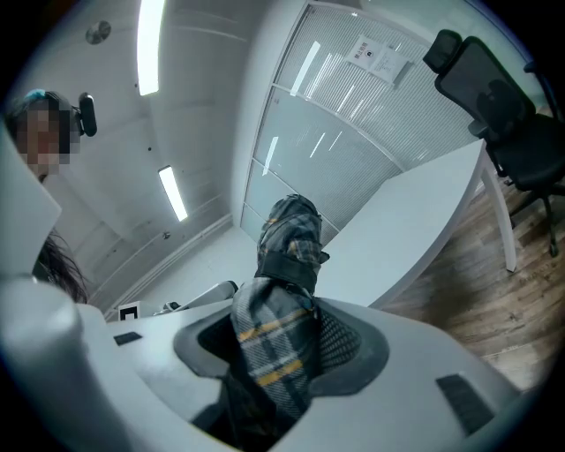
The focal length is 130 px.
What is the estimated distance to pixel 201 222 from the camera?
119.67 inches

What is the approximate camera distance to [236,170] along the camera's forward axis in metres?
2.257

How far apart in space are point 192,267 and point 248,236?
1575mm

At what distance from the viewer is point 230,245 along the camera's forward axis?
3210 millimetres

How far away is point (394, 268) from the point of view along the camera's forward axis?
33.8 centimetres

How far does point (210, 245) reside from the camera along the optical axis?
3.057 m

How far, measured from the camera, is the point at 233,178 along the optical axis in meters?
2.430

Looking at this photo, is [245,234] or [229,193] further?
[245,234]

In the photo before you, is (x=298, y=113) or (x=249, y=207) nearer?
(x=298, y=113)

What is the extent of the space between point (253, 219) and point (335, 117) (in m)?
2.325

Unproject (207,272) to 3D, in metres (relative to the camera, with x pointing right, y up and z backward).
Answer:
(-1.731, -1.002, -2.754)

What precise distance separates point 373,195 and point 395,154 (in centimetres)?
44.7

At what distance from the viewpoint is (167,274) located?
243.0 centimetres

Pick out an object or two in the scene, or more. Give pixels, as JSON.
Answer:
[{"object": "umbrella", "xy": [285, 290]}, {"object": "table", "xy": [415, 221]}]

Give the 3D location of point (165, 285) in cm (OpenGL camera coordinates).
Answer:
(-266.5, -128.7, -230.4)

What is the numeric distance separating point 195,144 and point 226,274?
2.799m

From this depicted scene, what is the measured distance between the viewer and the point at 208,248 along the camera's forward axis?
118.69 inches

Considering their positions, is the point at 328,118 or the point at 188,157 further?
the point at 188,157
